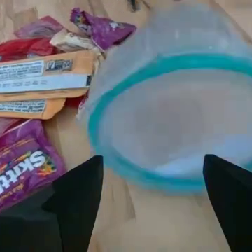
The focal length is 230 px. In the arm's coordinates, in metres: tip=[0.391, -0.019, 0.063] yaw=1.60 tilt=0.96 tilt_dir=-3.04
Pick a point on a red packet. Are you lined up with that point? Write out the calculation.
Red packet: pixel (9, 51)
Spot straight below the gripper: (156, 204)
Gap right in the image ≈ -0.156 m
Gap up in the image ≈ 0.170 m
Image right, in the arm's axes = (cos(yaw), sin(yaw)) = (cos(1.60), sin(1.60)) = (-0.029, 1.000)
Image up, in the arm's axes = (-sin(yaw), cos(yaw)) = (-1.000, -0.029)
Move = gap right × image right + gap up × image up = -0.156 × (-0.029, 1.000) + 0.170 × (-1.000, -0.029) = (-0.165, -0.161) m
Goal = tip + move = (0.391, -0.019) + (-0.165, -0.161) = (0.226, -0.180) m
Distance to move = √((-0.165)² + (-0.161)²) = 0.231 m
Lined up (within 0.02 m)? 0.231 ≥ 0.02, so no
